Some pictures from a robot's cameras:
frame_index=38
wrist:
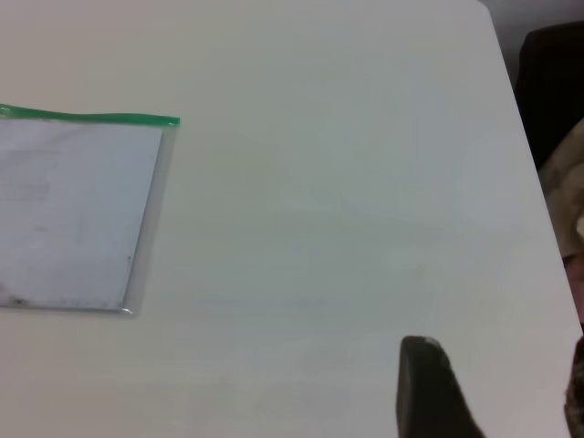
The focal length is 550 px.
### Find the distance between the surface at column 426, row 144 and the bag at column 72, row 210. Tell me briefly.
About 14.9 inches apart.

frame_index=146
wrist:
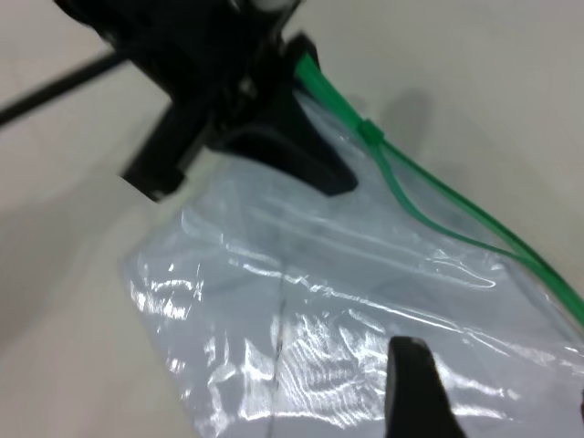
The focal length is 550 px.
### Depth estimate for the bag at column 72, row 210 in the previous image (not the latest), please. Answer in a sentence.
I'd estimate 21.9 inches.

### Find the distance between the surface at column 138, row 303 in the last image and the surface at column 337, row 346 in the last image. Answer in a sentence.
It's about 6.0 inches.

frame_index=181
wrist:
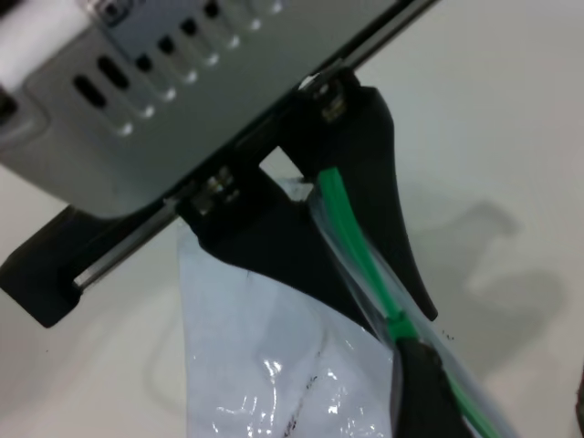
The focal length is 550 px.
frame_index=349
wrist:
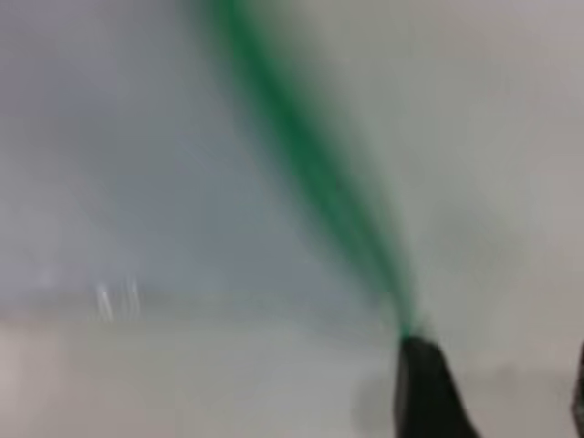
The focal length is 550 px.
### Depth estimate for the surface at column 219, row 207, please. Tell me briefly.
Around 8.9 inches.

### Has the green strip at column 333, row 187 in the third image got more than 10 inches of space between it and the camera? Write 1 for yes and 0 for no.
0

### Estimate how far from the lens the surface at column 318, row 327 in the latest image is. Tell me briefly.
Estimated at 8.4 inches.

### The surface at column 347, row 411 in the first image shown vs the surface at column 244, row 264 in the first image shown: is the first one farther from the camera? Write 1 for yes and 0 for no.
0

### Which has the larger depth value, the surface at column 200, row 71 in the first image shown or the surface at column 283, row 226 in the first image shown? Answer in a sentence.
The surface at column 200, row 71 in the first image shown lies farther out.

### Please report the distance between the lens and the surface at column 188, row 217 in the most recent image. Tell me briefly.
Depth: 8.9 inches.

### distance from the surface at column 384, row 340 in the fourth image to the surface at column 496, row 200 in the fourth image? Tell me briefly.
Somewhere around 2.9 inches.

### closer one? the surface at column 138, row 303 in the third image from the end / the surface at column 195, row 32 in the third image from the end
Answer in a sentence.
The surface at column 195, row 32 in the third image from the end is nearer.

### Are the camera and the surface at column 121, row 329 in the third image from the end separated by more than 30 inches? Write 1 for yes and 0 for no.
0

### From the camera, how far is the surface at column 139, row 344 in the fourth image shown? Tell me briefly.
Maybe 8.8 inches.

